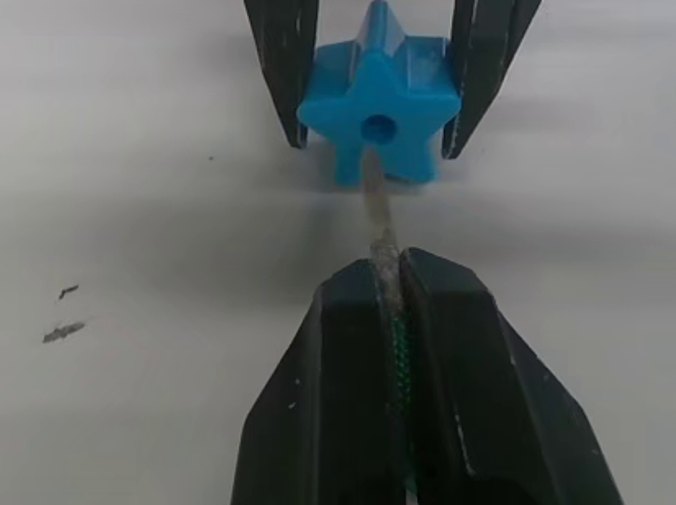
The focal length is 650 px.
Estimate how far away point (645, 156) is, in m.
0.151
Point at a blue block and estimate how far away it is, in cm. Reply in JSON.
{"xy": [382, 89], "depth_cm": 12.6}
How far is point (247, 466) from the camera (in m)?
0.066
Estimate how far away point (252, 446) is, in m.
0.067
